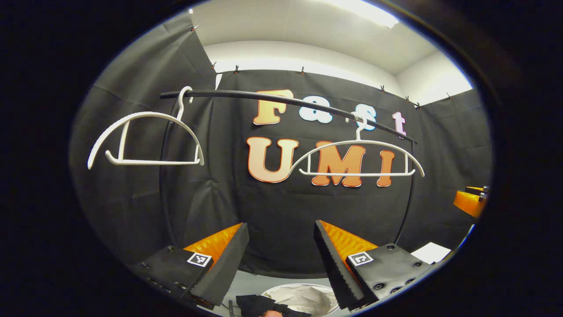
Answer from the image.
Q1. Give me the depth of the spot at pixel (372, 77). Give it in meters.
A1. 1.120 meters

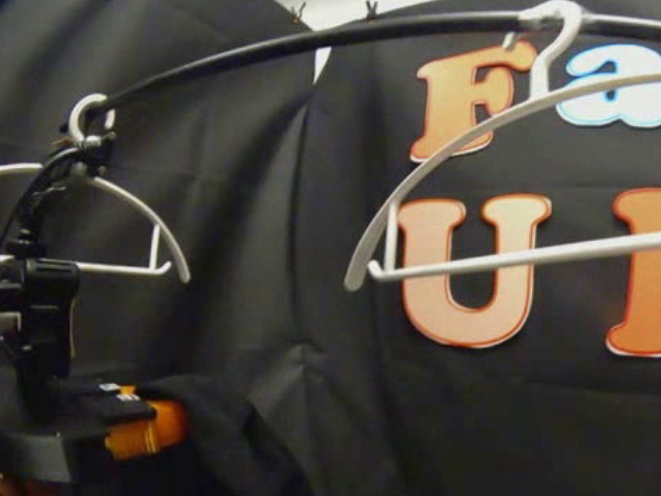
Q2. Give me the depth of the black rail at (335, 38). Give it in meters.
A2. 0.310 meters

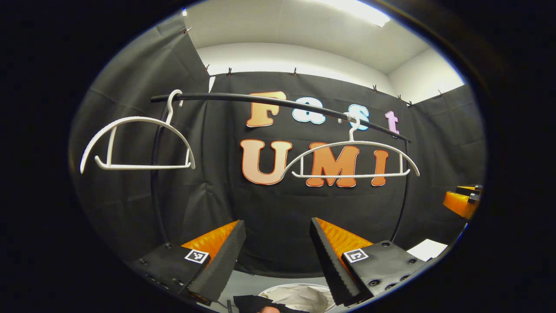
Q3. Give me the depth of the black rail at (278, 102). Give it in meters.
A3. 0.303 meters

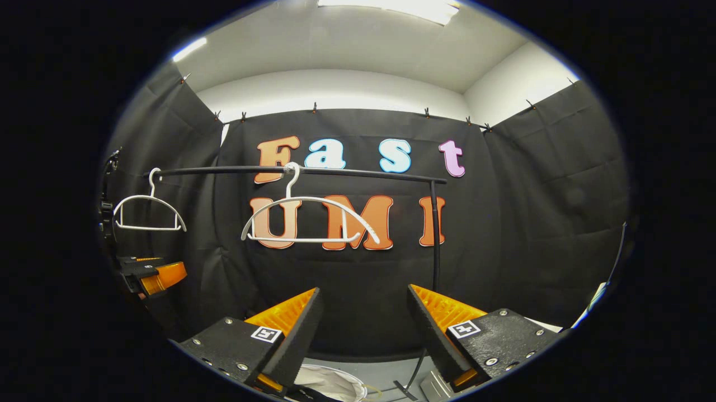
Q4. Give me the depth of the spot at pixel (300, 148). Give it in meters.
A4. 0.988 meters

